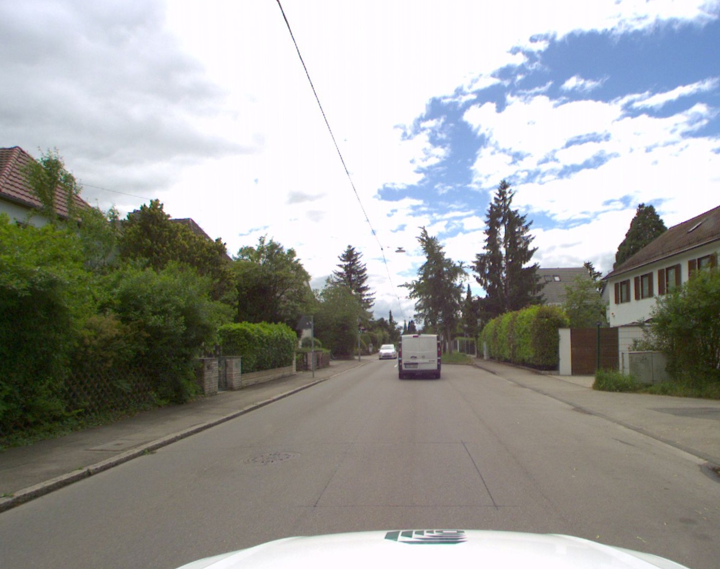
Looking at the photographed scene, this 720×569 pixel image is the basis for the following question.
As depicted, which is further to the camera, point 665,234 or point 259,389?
point 665,234

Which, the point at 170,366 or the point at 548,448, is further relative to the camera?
the point at 170,366

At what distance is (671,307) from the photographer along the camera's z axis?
43.9 ft

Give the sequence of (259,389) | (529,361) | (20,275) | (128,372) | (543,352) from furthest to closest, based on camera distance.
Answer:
1. (529,361)
2. (543,352)
3. (259,389)
4. (128,372)
5. (20,275)

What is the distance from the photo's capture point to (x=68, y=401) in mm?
9851

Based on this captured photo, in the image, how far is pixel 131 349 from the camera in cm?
1133

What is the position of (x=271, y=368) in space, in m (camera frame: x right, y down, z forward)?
(-3.70, 3.67, 21.59)

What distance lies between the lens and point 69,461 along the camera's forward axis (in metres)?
6.85

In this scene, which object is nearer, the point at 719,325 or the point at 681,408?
the point at 681,408

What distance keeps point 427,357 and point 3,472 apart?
15.5 meters

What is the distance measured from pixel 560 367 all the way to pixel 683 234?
13533 millimetres

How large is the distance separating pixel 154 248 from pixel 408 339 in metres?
12.2

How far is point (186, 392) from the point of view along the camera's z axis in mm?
12938

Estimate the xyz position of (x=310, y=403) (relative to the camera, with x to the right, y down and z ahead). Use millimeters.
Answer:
(-1289, 3252, 13444)

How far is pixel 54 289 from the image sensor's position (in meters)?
7.79

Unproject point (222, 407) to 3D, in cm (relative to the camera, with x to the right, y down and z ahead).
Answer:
(-336, 307, 1241)

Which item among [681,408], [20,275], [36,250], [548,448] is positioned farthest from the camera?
[681,408]

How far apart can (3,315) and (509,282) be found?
38612 millimetres

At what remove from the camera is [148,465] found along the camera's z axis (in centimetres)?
685

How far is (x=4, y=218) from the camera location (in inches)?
377

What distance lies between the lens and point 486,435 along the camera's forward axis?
25.0ft

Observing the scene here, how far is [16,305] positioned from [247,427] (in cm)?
411

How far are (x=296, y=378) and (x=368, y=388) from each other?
6.73 m
